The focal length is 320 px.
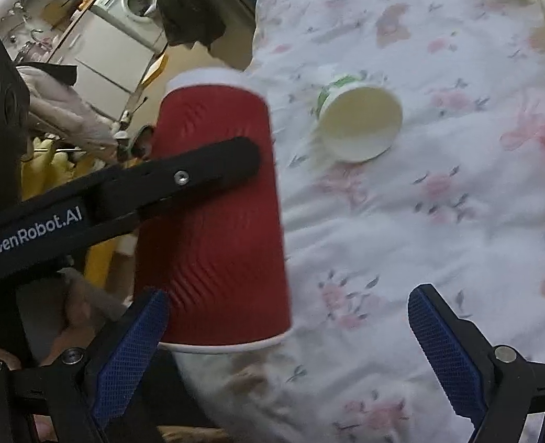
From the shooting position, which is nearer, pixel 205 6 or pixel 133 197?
pixel 133 197

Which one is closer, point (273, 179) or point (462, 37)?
point (273, 179)

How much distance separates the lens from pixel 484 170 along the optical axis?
20.4 centimetres

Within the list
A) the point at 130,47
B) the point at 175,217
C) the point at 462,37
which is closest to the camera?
the point at 175,217

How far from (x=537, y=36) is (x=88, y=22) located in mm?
2778

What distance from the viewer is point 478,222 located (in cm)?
19.8

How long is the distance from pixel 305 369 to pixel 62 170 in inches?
75.26

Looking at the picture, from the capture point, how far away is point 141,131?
4.866ft

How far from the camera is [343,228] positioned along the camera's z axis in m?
0.266

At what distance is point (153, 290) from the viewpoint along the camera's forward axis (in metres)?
0.109

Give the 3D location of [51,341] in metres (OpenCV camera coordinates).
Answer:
(-0.102, 0.057, 0.116)

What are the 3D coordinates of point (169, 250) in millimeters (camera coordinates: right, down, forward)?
(-42, 12, 127)

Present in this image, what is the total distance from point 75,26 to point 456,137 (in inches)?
106.68

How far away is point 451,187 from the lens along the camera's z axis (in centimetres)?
21.8

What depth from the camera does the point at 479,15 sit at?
9.38 inches

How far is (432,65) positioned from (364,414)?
30.9 cm

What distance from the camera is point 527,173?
0.591 feet

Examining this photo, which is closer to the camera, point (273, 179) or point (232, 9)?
point (273, 179)

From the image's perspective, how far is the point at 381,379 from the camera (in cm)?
19.3

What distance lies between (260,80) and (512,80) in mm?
280

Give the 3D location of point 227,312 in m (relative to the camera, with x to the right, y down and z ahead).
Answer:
(-0.018, 0.037, 0.125)

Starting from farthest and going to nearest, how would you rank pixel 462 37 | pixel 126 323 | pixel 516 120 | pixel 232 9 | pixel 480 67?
pixel 232 9
pixel 462 37
pixel 480 67
pixel 516 120
pixel 126 323

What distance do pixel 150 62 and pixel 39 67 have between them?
1.515 m
